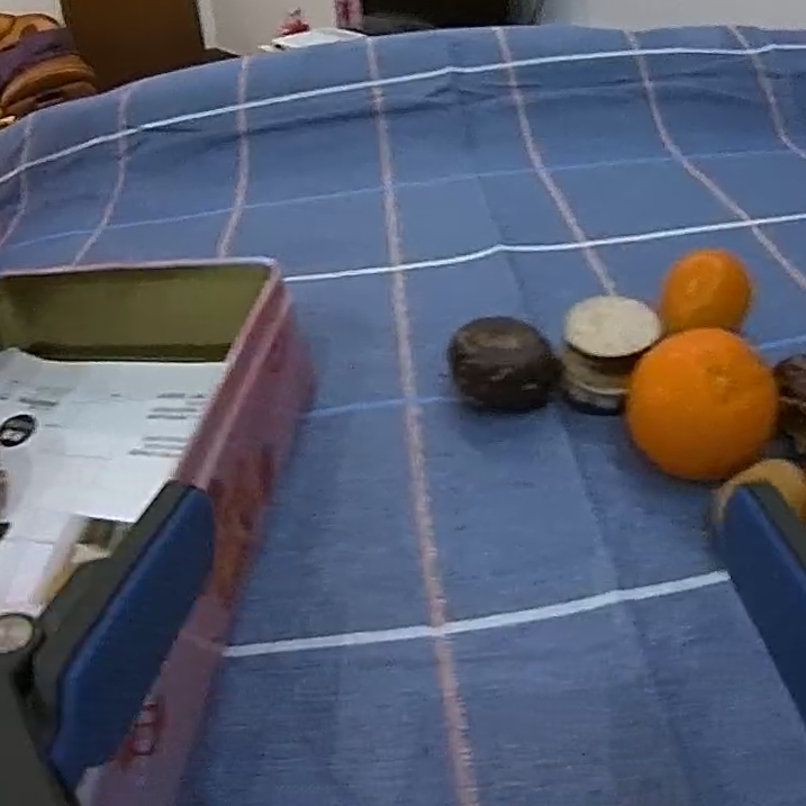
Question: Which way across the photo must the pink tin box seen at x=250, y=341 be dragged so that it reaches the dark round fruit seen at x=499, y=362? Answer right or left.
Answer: right

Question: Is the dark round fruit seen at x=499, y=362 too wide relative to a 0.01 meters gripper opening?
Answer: Yep.

